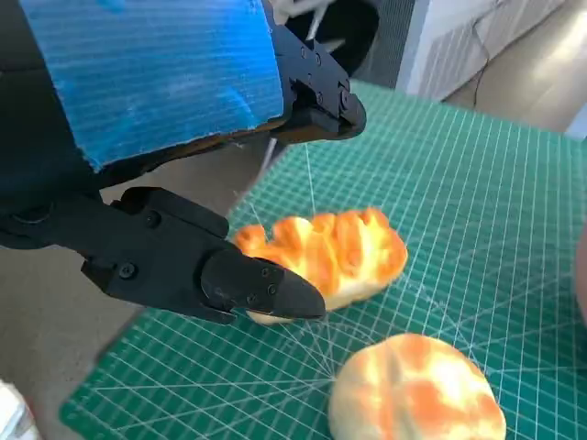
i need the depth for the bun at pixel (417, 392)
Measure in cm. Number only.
15.9

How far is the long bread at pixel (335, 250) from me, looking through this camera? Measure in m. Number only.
0.217

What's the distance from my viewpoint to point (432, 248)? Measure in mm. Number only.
276

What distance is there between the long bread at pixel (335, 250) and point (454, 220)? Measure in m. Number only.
0.136

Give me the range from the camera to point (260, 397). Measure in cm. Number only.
19.9

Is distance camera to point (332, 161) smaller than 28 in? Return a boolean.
True

